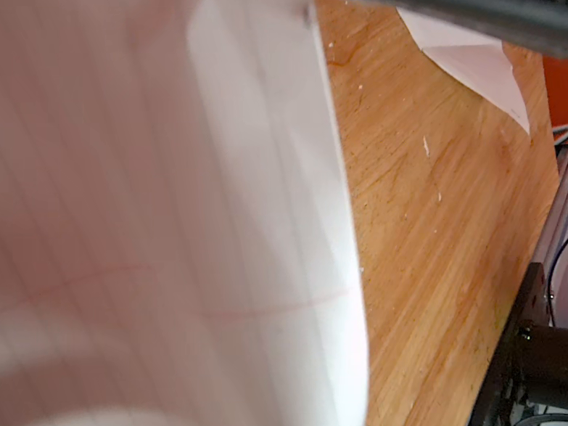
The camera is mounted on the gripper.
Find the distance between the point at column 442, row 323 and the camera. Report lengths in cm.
31.2 centimetres.
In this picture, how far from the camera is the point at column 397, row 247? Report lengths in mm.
269 millimetres.
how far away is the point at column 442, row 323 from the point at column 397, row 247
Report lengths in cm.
7.7 centimetres.
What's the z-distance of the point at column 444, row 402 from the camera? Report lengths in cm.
31.1 centimetres.
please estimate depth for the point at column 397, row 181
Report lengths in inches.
10.7 inches.
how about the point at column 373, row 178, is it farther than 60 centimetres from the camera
No.
